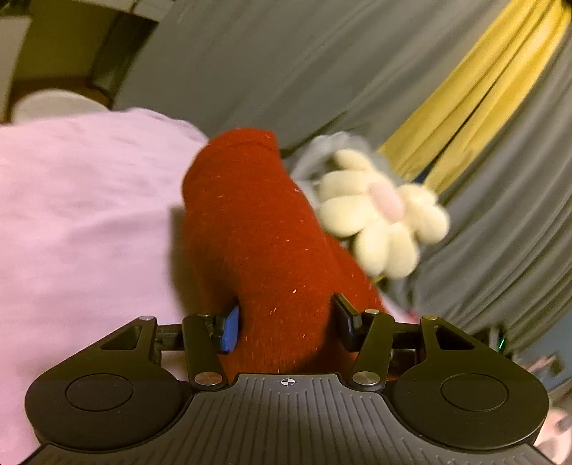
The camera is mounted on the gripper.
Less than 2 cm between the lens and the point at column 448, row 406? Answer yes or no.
no

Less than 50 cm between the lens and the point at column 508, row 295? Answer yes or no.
no

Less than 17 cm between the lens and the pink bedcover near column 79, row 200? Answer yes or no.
no

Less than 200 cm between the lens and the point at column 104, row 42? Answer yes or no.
yes

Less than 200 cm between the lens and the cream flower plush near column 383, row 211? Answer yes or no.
yes

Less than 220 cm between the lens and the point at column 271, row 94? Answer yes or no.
yes

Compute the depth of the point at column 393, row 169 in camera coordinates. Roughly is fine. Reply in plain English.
It's 117 cm away.

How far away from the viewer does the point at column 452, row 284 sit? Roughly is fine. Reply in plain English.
115 cm or so.

